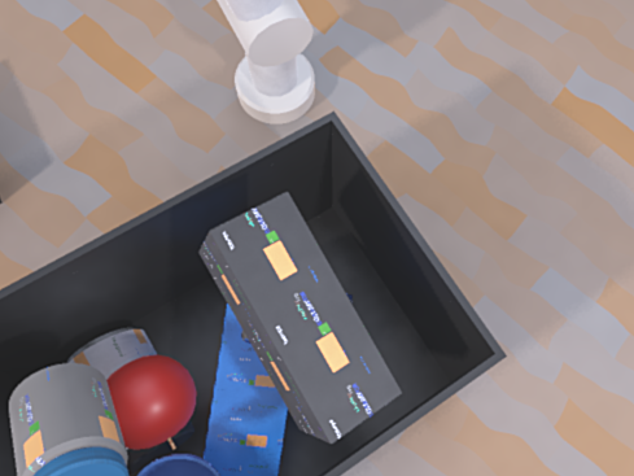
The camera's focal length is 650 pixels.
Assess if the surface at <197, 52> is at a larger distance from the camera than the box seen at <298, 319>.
Yes.

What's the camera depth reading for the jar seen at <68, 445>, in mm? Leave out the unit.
481

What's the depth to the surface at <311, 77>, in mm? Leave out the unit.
806

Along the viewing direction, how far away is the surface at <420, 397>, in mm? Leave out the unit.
713

